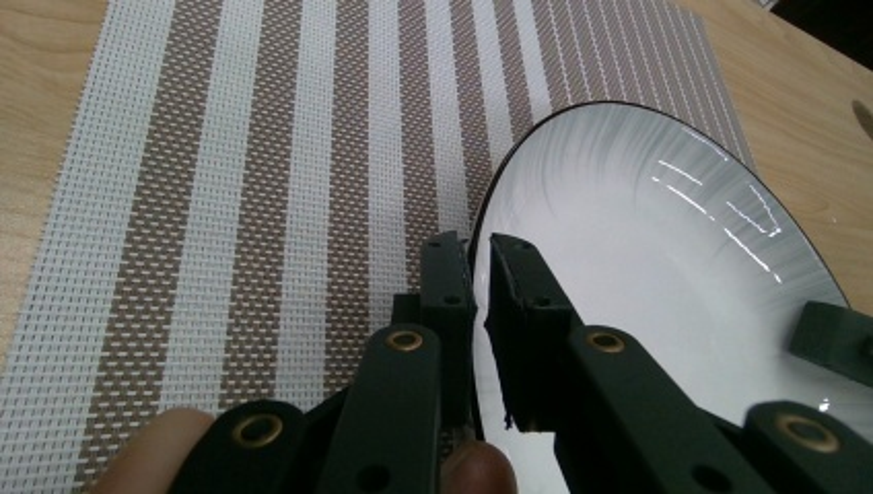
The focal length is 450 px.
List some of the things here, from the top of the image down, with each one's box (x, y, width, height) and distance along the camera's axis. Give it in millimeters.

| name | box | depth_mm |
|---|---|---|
| striped woven placemat | [0, 0, 752, 492] | 115 |
| white plate | [474, 103, 399, 389] | 177 |

